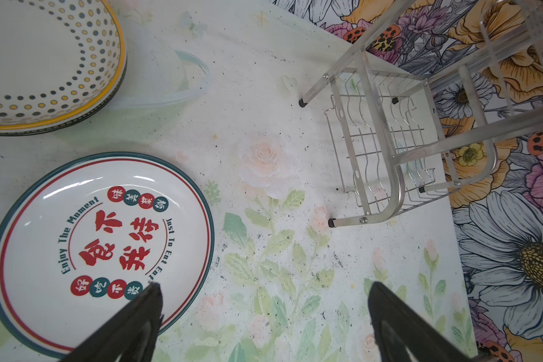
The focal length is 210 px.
Sideways direction to move the gripper toward the rack located at (391, 172)?
=> right
The lettered plate located at (109, 227) right or left of gripper?
=> left
Getting the yellow-rimmed dotted plate located at (50, 53) to the rack located at (391, 172) means moving it which way on screen, right or left?
=> right
With the yellow-rimmed dotted plate located at (50, 53) as the reference, is the lettered plate located at (109, 227) down or up on screen?
=> down
Is the yellow-rimmed dotted plate located at (50, 53) down or up from the rack located at (391, 172) as it appears in the image?
=> up
